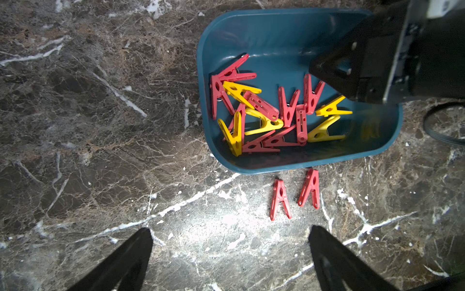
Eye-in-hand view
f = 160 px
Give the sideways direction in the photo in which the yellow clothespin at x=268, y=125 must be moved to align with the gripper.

left

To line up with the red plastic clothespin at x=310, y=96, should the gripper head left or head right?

right

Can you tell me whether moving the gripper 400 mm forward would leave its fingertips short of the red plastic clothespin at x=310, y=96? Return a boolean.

false

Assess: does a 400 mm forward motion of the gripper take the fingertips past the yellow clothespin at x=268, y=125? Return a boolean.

true

